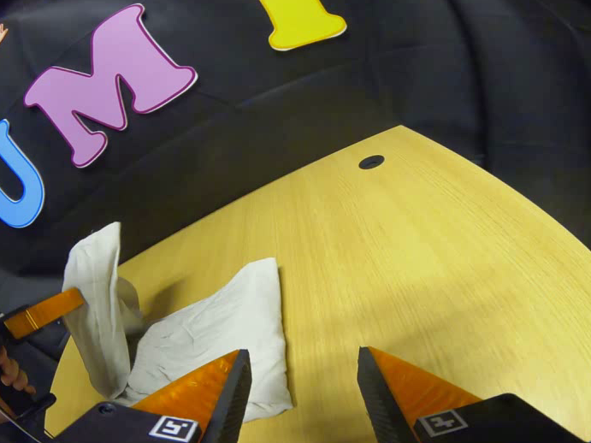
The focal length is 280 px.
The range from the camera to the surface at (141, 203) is 62.5cm.
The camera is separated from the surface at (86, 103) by 40.3cm.
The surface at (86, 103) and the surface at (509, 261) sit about 77.7cm from each other.
